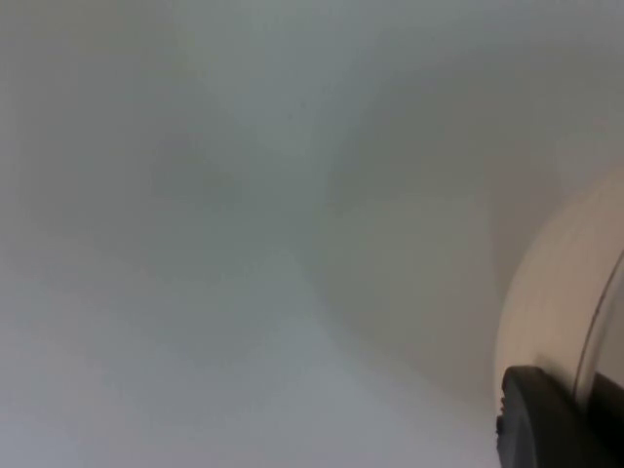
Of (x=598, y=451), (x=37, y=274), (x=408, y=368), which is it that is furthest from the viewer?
(x=408, y=368)

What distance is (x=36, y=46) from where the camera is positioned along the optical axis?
0.17 m

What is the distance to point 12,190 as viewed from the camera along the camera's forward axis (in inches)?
6.95

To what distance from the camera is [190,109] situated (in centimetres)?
18.1

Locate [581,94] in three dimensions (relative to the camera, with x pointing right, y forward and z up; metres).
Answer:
(0.088, 0.201, 0.050)

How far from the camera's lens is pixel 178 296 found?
18.9cm

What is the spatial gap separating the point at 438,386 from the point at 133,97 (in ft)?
0.45

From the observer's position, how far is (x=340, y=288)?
0.648 ft

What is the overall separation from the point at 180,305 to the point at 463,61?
11.8cm

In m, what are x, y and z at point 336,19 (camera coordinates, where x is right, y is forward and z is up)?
(0.006, 0.183, 0.068)

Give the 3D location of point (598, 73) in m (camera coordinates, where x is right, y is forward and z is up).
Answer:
(0.094, 0.201, 0.057)

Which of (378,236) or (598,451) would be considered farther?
(378,236)

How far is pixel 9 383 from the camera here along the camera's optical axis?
0.605ft

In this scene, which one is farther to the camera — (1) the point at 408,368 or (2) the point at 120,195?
(1) the point at 408,368

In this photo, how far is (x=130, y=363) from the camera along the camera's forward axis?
7.47 inches

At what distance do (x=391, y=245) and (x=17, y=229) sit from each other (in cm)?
11.5

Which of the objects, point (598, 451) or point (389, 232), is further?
point (389, 232)

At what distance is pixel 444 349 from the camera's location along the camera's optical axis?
0.678 ft

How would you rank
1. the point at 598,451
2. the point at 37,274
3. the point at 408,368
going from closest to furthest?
1. the point at 598,451
2. the point at 37,274
3. the point at 408,368

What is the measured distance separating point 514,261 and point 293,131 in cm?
8.7

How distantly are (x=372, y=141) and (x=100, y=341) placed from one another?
10.6 cm

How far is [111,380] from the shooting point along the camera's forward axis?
190mm
